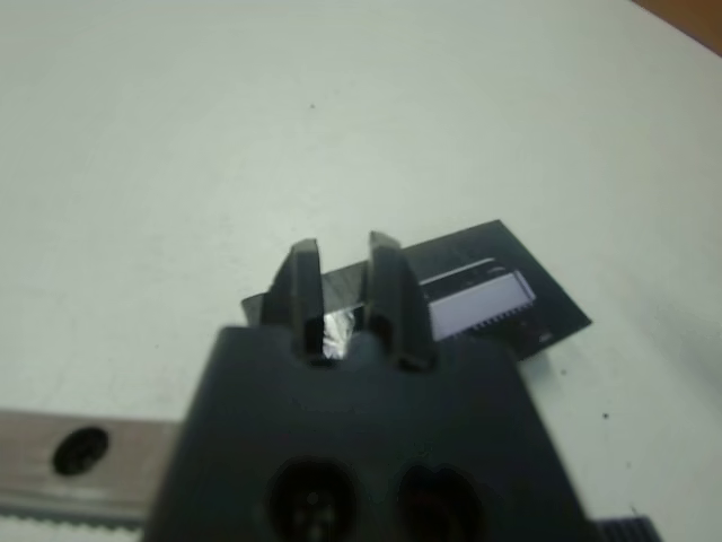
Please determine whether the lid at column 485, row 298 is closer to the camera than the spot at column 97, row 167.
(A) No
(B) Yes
B
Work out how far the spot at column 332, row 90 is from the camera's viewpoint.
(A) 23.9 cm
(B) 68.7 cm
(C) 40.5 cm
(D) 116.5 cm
A
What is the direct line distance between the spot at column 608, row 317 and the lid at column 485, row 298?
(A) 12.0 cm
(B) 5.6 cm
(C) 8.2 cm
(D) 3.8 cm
C
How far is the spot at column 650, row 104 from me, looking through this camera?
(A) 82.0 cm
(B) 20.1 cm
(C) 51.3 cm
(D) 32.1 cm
D
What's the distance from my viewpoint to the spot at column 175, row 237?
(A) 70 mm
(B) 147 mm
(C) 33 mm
B
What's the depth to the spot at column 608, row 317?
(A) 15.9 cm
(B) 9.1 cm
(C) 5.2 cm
A
